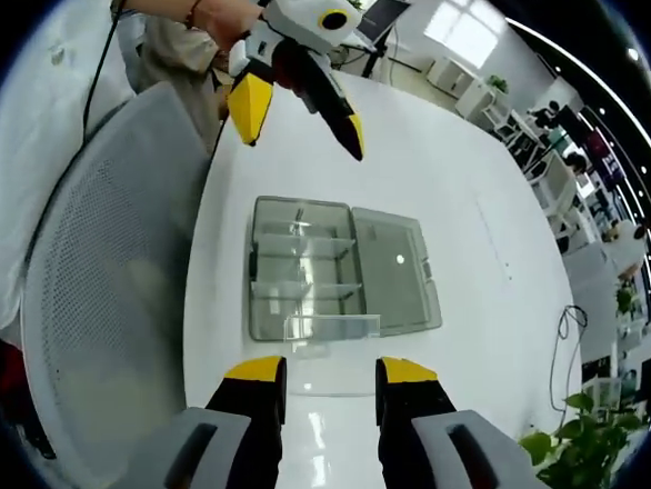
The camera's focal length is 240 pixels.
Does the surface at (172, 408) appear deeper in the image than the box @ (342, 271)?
no
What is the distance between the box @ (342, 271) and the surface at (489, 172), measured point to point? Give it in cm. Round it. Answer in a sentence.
The distance from the box @ (342, 271) to the surface at (489, 172) is 67 cm.
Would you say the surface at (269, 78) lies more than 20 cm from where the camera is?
no
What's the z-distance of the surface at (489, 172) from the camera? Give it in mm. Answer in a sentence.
Seen from the camera, the surface at (489, 172) lies at a depth of 611 mm.
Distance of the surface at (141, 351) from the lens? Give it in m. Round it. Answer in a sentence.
The surface at (141, 351) sits 0.17 m from the camera.
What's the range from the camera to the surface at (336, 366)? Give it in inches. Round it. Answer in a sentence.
The surface at (336, 366) has a depth from the camera of 10 in.
